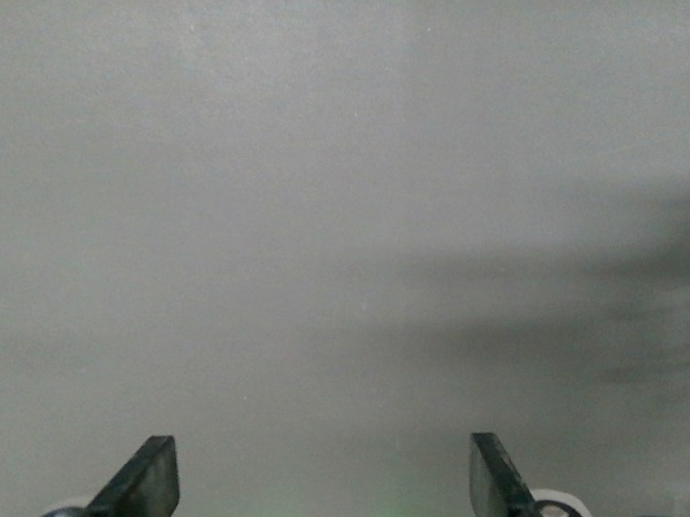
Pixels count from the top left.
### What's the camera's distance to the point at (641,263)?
21.3 inches.

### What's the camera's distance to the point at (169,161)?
20.9 inches.

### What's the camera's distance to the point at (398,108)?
20.1 inches.

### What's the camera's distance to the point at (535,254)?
21.4 inches.

